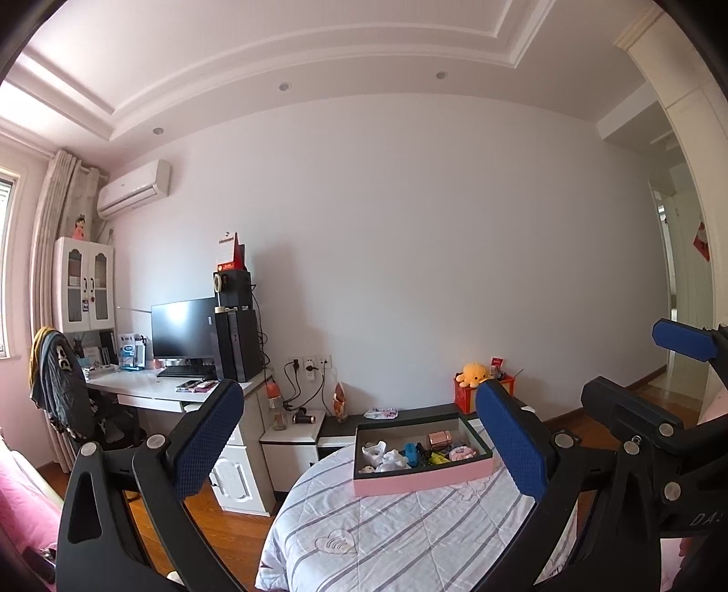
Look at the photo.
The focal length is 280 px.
Prompt: Estimate how far the striped quilt near (x=387, y=538) lies from the surface at (x=366, y=425) in the physical scene. I need it in feet. Answer in a sentence. (Use "None" if it's out of view.)
Response: Between the surface at (x=366, y=425) and the striped quilt near (x=387, y=538), the distance is 1.2 ft.

Prompt: The surface at (x=194, y=291) or the orange plush toy: which one is nearer the camera? Answer in a sentence. (Use "None" if it's out of view.)
Response: Weighing the surface at (x=194, y=291) against the orange plush toy for camera distance, the nearer is the orange plush toy.

